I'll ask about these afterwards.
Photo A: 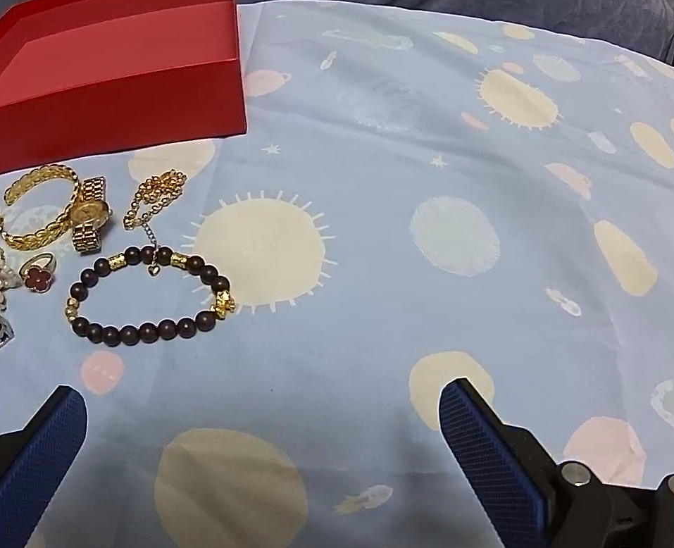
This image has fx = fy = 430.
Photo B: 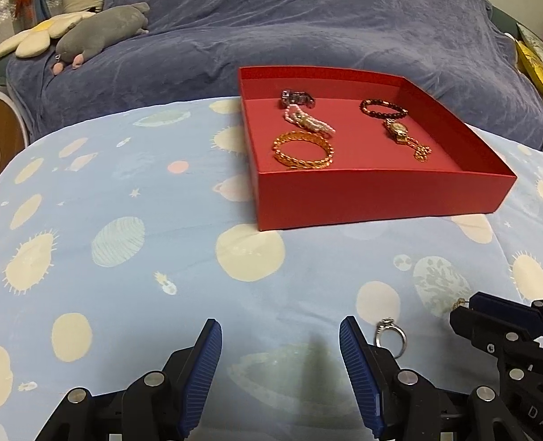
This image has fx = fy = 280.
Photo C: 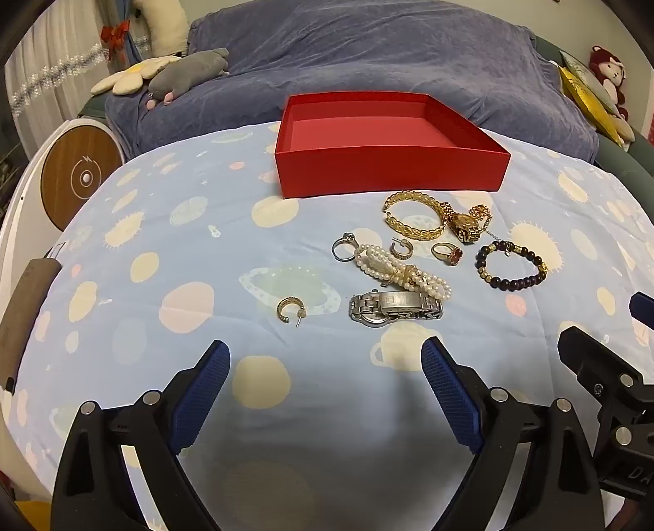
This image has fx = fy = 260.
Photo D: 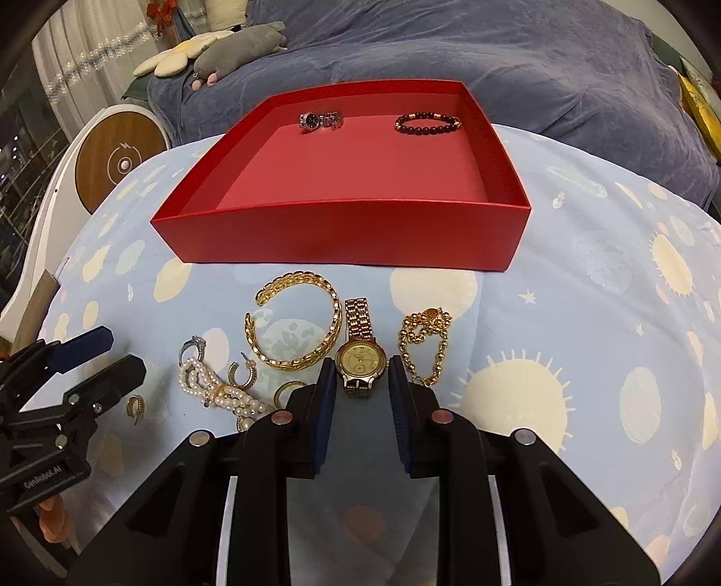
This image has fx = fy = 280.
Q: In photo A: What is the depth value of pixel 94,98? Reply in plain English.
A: Somewhere near 7.6 inches.
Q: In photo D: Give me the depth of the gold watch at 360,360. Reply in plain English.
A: Roughly 4.9 inches from the viewpoint.
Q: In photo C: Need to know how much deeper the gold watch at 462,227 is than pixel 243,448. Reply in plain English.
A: The gap is 3.3 inches.
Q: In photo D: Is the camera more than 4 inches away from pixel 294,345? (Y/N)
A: Y
